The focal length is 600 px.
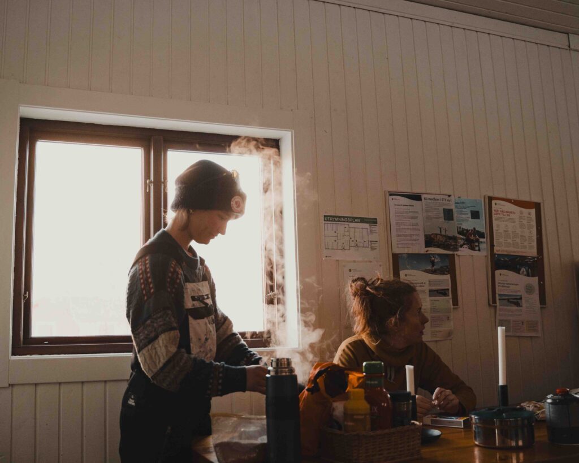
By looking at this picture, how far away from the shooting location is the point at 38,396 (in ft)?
7.81

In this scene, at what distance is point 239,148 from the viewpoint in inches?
120

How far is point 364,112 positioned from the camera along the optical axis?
10.5ft

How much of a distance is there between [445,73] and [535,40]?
77 centimetres

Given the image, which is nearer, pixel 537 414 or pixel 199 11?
pixel 537 414

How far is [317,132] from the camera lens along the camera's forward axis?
10.1 feet

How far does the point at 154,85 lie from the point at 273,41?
68 centimetres

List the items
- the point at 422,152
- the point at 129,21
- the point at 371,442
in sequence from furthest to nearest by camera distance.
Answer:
the point at 422,152
the point at 129,21
the point at 371,442

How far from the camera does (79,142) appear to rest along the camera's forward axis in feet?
9.03

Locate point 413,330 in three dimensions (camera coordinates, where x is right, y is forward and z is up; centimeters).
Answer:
(53, 258, -43)

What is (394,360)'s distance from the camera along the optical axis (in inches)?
101

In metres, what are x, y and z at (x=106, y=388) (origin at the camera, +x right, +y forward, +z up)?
(-0.76, 2.48, -0.65)

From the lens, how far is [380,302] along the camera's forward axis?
2615 mm

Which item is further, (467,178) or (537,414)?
(467,178)

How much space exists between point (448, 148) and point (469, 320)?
96cm

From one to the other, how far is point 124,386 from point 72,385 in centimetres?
20

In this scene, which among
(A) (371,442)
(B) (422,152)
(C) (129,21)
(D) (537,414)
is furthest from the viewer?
(B) (422,152)

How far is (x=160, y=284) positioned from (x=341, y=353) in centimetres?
104

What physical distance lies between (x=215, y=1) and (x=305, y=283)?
147 centimetres

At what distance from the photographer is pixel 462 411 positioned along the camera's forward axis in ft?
7.99

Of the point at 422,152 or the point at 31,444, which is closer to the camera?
the point at 31,444

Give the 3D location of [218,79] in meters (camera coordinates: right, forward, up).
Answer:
(-0.35, 2.91, 0.74)

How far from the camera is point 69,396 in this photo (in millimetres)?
2426
